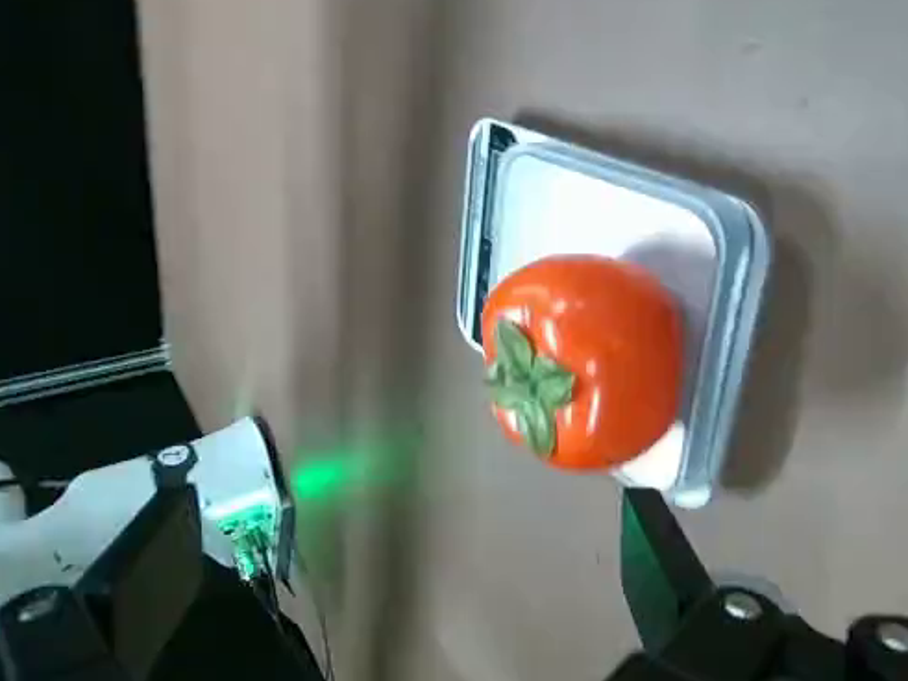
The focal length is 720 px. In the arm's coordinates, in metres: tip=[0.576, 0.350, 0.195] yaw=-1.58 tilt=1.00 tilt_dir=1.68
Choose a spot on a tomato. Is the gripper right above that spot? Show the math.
Tomato: at (583, 332)
Where the gripper would land: (885, 323)
Error right in the picture ≈ -0.059 m
Error up in the picture ≈ -0.002 m
Picture right, in the arm's axes = (cos(yaw), sin(yaw)) = (cos(-1.58), sin(-1.58)) = (-0.009, -1.000)
Picture up, in the arm's axes = (-sin(yaw), cos(yaw)) = (1.000, -0.009)
Move = error right * picture right + error up * picture up = -0.059 * (-0.009, -1.000) + (-0.002) * (1.000, -0.009) = (-0.001, 0.059) m
Goal = tip + move = (0.576, 0.350) + (-0.001, 0.059) = (0.575, 0.409) m
Length of the move = sqrt((-0.001)^2 + 0.059^2) = 0.059 m
Lined up (within 0.02 m)? 0.059 >= 0.02, so no
